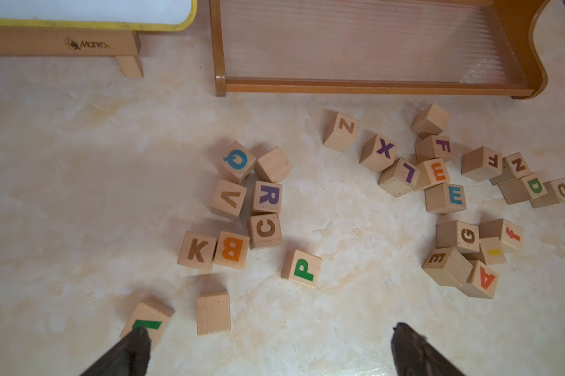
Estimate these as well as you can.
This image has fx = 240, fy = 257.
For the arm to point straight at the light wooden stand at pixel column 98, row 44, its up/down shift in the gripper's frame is 0.109 m up.
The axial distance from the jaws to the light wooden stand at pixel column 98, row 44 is 0.210 m.
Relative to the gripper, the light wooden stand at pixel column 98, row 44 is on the left.
